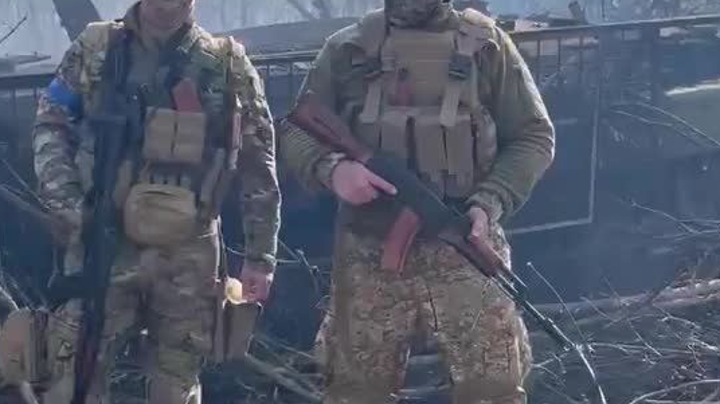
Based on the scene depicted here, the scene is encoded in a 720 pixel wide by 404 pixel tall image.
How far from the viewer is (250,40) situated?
862 cm

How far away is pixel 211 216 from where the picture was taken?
11.9 feet

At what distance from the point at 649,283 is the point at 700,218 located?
1003 millimetres

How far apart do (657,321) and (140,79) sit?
3122 millimetres

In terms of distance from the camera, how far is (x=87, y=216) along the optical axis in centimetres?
349

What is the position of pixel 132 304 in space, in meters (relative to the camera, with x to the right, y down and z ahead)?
(-0.69, 0.31, 3.59)

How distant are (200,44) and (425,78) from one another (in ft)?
2.30

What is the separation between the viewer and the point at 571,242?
23.6ft

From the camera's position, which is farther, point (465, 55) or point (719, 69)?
point (719, 69)

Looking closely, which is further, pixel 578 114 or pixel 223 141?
pixel 578 114

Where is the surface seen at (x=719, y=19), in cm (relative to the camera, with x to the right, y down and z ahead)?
(240, -122, 792)

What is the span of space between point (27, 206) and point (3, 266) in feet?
1.52

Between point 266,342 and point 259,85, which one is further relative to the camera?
point 266,342

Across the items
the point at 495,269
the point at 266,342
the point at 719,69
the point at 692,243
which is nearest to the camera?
the point at 495,269

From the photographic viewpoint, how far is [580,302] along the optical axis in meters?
6.03

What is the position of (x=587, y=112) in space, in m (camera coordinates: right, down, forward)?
(1.37, -0.54, 7.16)

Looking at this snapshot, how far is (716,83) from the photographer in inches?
316

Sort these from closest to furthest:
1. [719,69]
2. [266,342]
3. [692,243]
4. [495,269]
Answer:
[495,269]
[266,342]
[692,243]
[719,69]

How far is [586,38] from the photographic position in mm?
7346

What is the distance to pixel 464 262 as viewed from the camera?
3.44 metres

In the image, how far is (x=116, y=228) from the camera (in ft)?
11.6

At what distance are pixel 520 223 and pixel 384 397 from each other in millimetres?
3571

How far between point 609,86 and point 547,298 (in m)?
1.46
